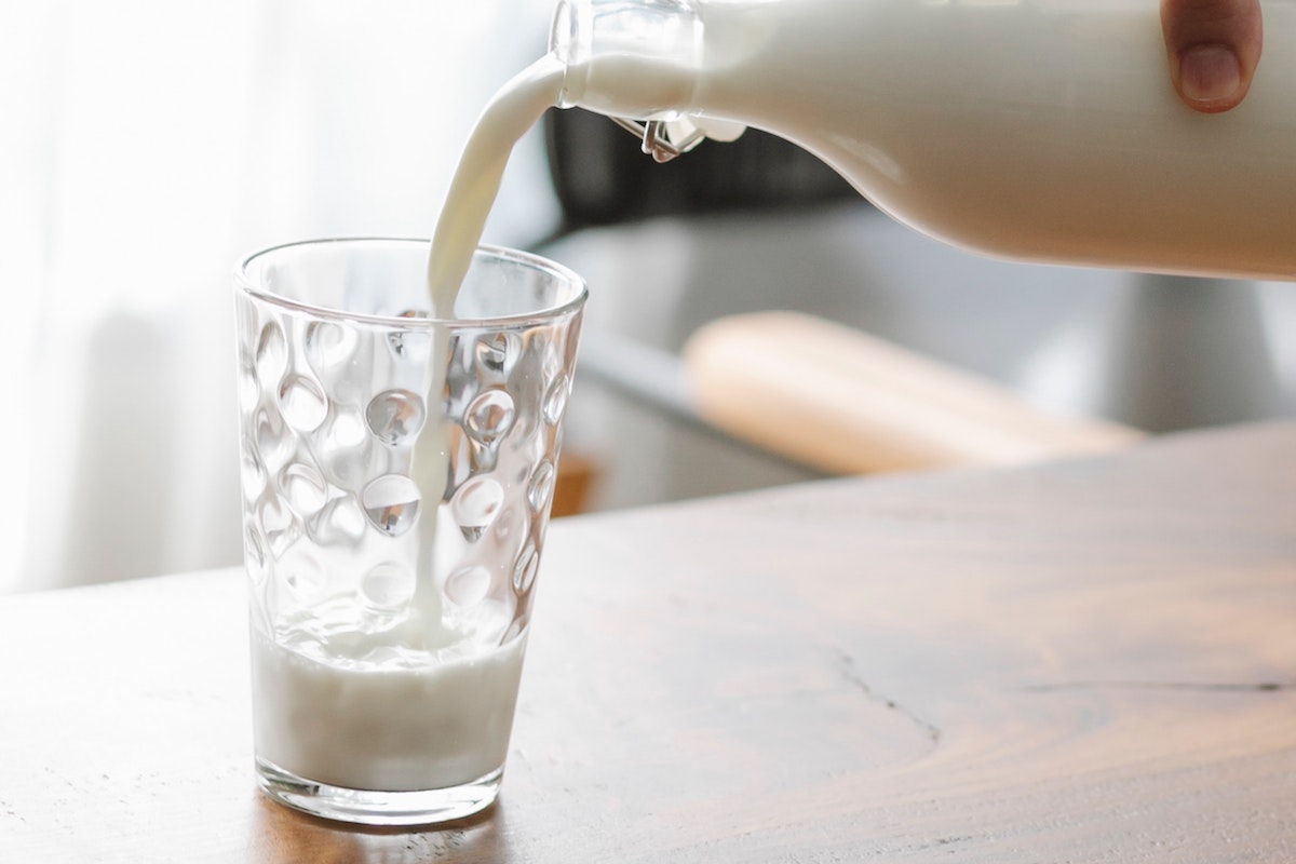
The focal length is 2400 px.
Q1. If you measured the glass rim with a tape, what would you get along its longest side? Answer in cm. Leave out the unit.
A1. 8.0

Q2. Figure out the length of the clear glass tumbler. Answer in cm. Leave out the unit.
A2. 13.4

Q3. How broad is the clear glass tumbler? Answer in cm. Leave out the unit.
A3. 6.8

